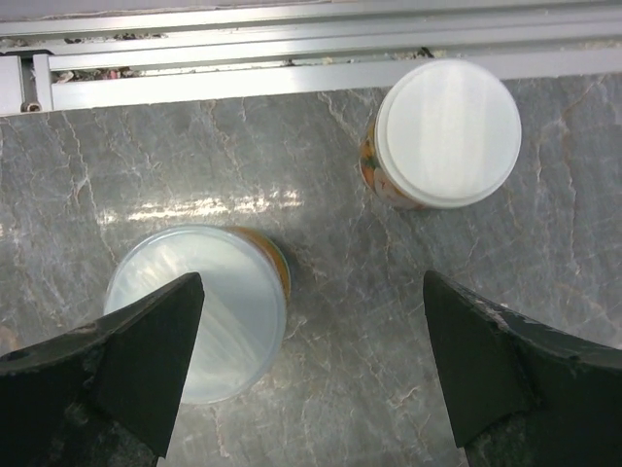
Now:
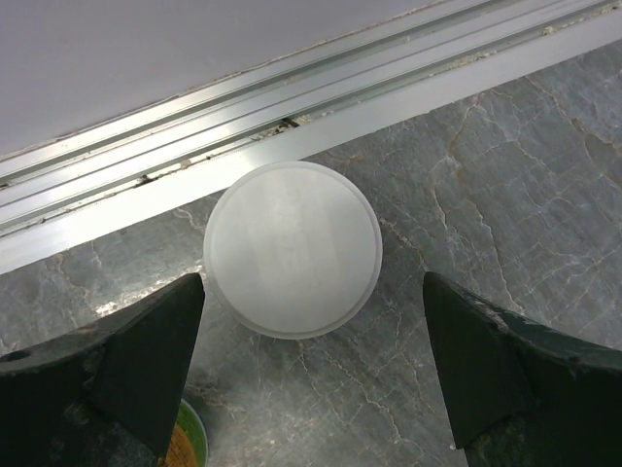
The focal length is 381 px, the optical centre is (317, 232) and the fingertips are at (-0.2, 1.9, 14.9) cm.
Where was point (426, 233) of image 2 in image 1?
[520, 180]
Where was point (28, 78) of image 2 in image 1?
out of view
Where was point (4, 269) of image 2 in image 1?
[164, 99]
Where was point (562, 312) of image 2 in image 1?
[611, 282]
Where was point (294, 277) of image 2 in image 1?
[447, 154]
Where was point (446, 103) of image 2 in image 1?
[574, 74]
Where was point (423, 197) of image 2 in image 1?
[528, 149]
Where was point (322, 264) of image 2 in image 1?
[471, 152]
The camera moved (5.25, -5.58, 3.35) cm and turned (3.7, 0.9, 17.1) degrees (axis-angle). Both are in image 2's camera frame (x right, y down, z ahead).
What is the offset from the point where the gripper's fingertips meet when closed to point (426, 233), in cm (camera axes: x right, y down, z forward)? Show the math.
Match in image 1: (520, 180)
Lens distortion: small
With the camera's turn undone = (520, 180) rotated by (-3.7, -0.9, -17.1) degrees = (490, 150)
Disparity in y = 150 − 233 = -83 px
Pixels from centre = 150 − 232 = -82 px
Depth = (focal length × move down − pixels from centre × move ahead) / disparity = (381 × (-5.58) − (-82) × 3.35) / (-83) = (-2125.98 − (-274.7)) / (-83) = -1851.28 / (-83) = 22.3 cm
Right of the camera = (x − centre x) × depth / focal length = (426 − 317) × 22.3 / 381 = 6.4 cm
Down from the camera = (y − centre y) × depth / focal length = (233 − 232) × 22.3 / 381 = 0.1 cm
From the fingertips = (right, down, depth) − fingertips = (6.4, 0.1, 22.3) − (-0.2, 1.9, 14.9) = (6.6, -1.8, 7.4) cm
Between the fingers? no
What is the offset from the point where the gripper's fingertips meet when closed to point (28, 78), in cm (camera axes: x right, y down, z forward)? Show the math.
Match in image 1: out of view, so can't triangulate
Depth by eye ≈ 23.7 cm
Right of the camera ≈ -18.2 cm
Down from the camera ≈ -9.7 cm
From the fingertips = (right, down, depth) − fingertips = (-18.2, -9.7, 23.7) − (-0.2, 1.9, 14.9) = (-18.0, -11.6, 8.8) cm
Between the fingers? no
